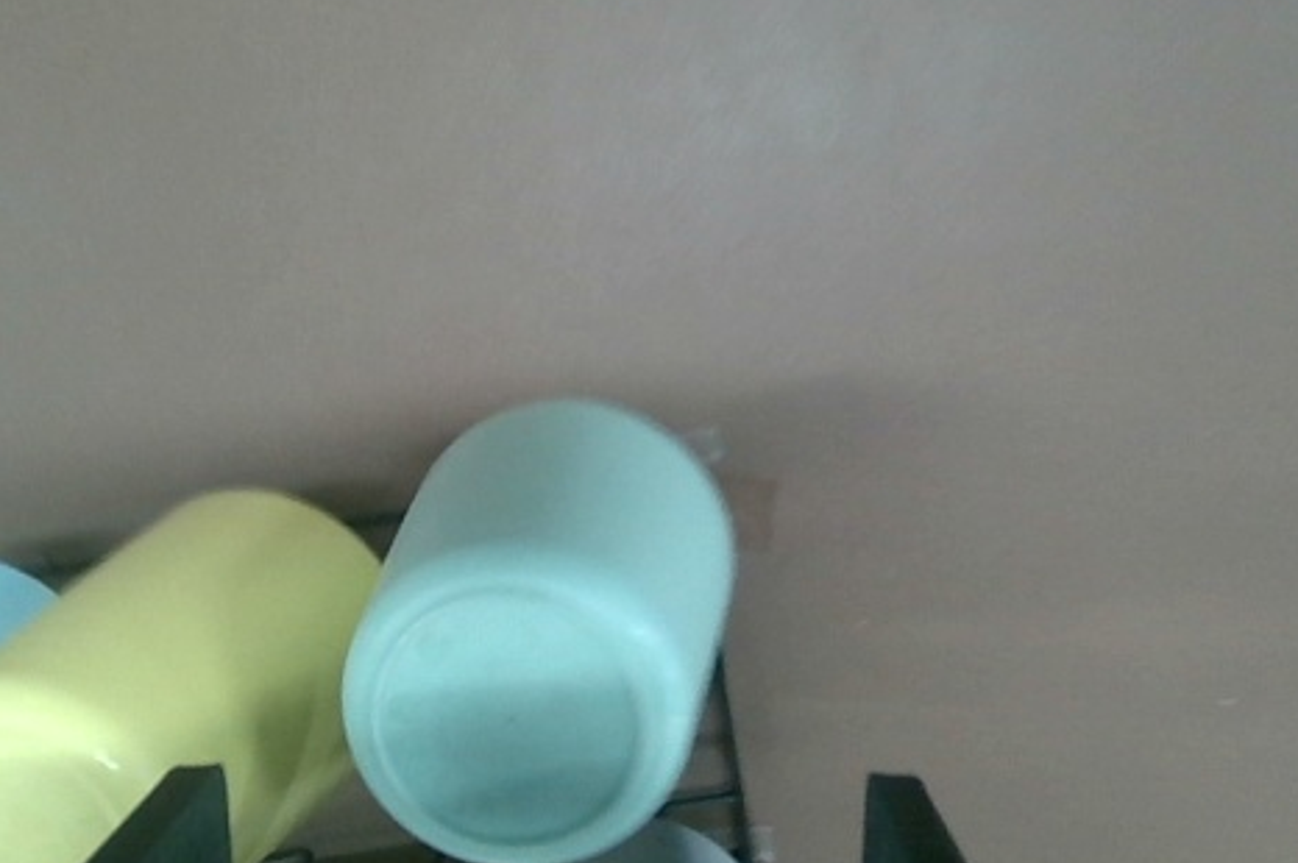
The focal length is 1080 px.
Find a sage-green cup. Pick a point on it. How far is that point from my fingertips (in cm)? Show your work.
Where the fingertips would meet: at (557, 797), depth ≈ 16.4 cm
Sage-green cup: at (536, 630), depth ≈ 17.5 cm
Ahead = object depth − fingertip depth = 17.5 − 16.4 = 1.1 cm
Right of the fingertips ≈ -0.4 cm
Down from the fingertips ≈ -2.3 cm
Distance = √(ahead² + right² + down²) = √(1.1² + (-0.4)² + (-2.3)²) = 2.6 cm
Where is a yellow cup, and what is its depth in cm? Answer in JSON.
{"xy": [123, 697], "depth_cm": 18.6}
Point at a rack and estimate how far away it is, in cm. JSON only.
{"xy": [722, 741], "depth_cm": 34.2}
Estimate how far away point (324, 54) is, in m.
0.320
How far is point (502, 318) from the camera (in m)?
0.330
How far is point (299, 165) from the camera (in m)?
0.324
